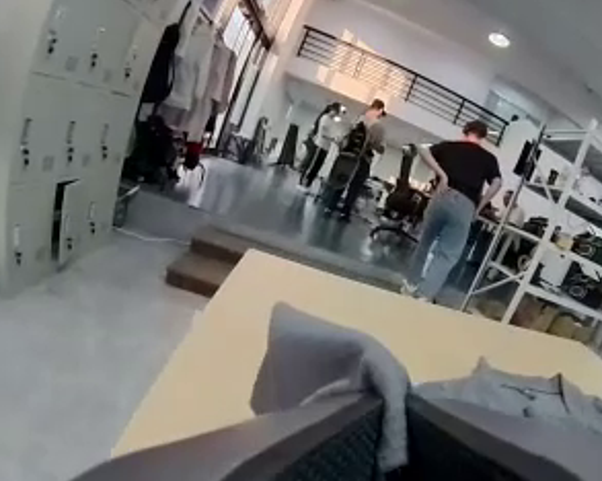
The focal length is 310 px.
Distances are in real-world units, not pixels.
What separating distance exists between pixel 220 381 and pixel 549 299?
8.307 ft

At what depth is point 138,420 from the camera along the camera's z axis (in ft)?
0.747

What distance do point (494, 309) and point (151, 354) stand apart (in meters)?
2.652

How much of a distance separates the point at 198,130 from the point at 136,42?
1.469 meters

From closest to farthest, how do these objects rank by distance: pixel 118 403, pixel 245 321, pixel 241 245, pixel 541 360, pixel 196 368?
pixel 196 368 → pixel 245 321 → pixel 541 360 → pixel 118 403 → pixel 241 245

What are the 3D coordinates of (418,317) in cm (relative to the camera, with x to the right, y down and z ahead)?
(22.8, 15.6, 57.4)

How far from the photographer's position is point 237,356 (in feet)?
1.112

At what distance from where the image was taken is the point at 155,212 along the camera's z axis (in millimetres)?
2490

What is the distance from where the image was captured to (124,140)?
187.4 centimetres

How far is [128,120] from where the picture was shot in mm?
1822

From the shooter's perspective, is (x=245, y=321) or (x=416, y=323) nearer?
(x=245, y=321)

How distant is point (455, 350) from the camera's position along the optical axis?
47.4 cm

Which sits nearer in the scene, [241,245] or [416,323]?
[416,323]

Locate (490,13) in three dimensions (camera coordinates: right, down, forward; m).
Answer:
(1.427, -1.918, 1.894)

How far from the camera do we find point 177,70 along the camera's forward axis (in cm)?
235.7

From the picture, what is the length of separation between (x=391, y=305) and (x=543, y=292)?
6.826 feet

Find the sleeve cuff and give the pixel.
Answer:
[327, 360]

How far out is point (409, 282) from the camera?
261.1 centimetres
